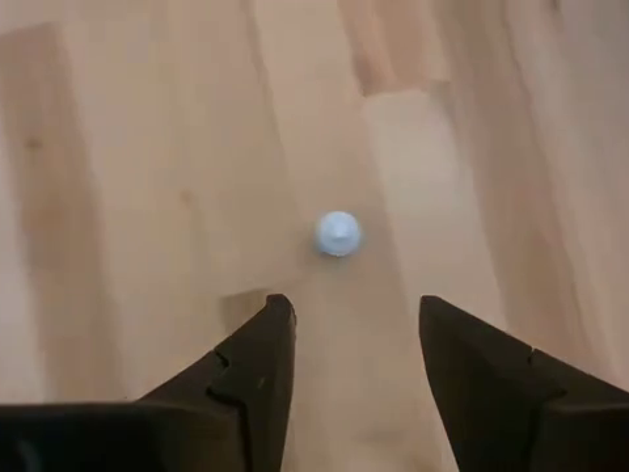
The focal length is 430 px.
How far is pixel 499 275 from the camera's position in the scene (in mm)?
206

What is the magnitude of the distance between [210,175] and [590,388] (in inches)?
7.19

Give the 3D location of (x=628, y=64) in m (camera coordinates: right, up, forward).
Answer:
(0.156, 0.085, 0.210)

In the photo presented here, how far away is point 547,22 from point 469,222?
108 mm

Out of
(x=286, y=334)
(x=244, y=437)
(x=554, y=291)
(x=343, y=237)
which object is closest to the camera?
(x=244, y=437)

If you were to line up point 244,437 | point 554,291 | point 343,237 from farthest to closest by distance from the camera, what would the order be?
point 554,291 > point 343,237 > point 244,437

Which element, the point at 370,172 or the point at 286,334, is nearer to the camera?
the point at 286,334

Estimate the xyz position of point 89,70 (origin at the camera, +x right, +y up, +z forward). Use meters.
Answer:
(-0.113, 0.083, 0.214)

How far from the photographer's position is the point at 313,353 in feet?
0.673

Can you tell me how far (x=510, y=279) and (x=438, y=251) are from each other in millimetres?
38

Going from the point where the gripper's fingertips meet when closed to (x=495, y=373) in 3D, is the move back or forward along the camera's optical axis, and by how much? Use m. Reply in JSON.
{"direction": "back", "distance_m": 0.041}

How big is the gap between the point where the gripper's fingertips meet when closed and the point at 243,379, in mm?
49

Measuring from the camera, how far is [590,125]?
0.209 m

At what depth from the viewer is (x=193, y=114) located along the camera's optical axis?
8.35 inches

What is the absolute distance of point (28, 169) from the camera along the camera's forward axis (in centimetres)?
21.2

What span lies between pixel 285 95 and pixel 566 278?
6.46 inches

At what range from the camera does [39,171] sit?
0.695 ft

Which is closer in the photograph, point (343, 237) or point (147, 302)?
point (343, 237)

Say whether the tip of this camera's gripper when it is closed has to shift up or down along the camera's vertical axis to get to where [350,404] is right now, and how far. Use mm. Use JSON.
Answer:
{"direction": "down", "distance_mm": 61}

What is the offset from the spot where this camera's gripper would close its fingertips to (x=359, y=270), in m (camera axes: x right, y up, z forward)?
(0.011, 0.002, 0.098)

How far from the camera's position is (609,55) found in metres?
0.210

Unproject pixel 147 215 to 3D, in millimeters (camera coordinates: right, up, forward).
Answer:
(-82, 10, 210)

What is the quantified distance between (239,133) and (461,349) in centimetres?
16.3

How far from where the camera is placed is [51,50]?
0.215 meters

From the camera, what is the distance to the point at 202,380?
65mm

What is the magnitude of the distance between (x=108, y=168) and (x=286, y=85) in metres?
0.097
